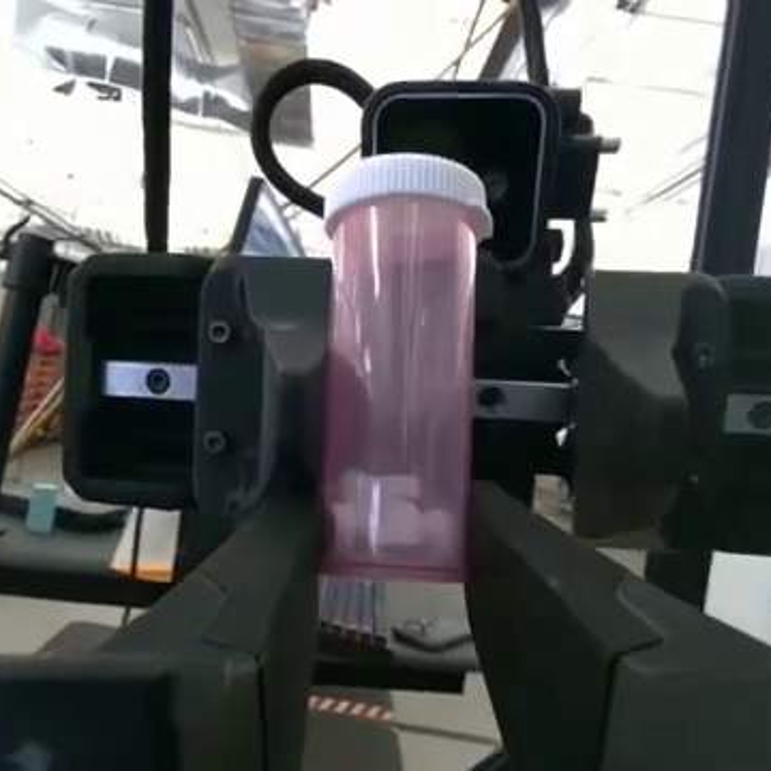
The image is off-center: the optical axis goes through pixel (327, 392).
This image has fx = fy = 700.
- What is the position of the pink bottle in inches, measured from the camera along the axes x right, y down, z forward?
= (0.5, -1.0, 4.1)
